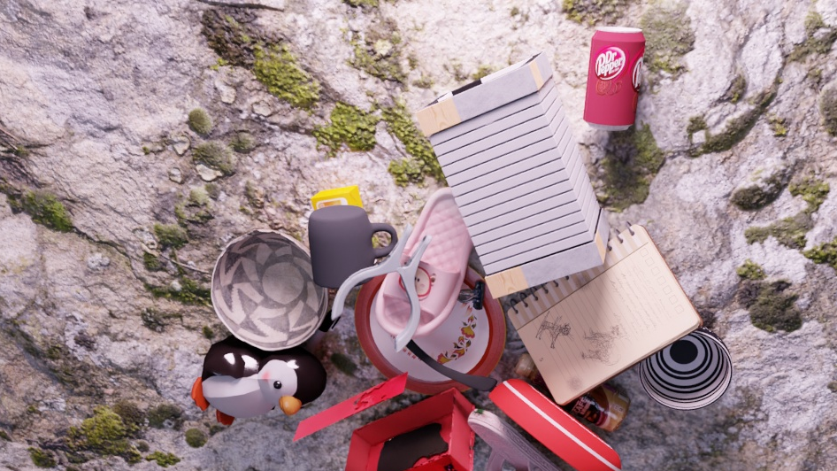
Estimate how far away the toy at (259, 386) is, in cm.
124.7
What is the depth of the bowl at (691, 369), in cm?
109.8
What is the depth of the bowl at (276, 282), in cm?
120.1
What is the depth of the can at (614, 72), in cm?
97.8
